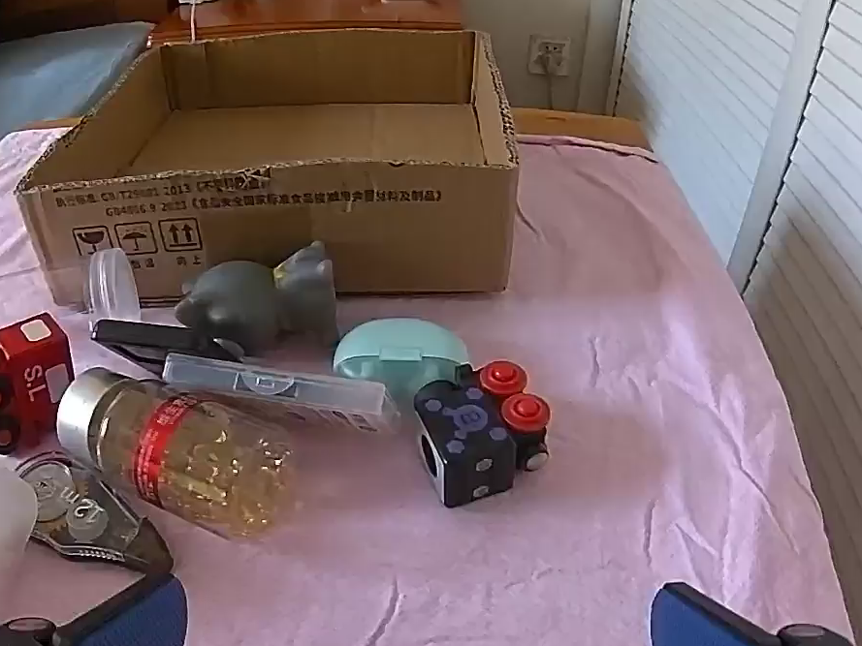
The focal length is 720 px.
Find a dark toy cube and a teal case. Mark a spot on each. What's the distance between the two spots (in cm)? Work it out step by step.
Dark toy cube: pixel (485, 436), depth ≈ 26.9 cm
Teal case: pixel (398, 353), depth ≈ 30.9 cm
Gap in the image plane ≈ 4.8 cm
Depth gap = 30.9 − 26.9 = 4.0 cm
Total distance = √(gap in the image plane² + depth gap²) = √(4.8² + 4.0²) = 6.2 cm
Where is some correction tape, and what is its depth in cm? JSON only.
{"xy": [97, 523], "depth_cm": 25.6}
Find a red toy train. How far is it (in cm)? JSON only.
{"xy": [19, 383], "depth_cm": 27.1}
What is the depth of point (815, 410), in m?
0.589
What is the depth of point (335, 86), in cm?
51.0
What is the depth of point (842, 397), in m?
0.545
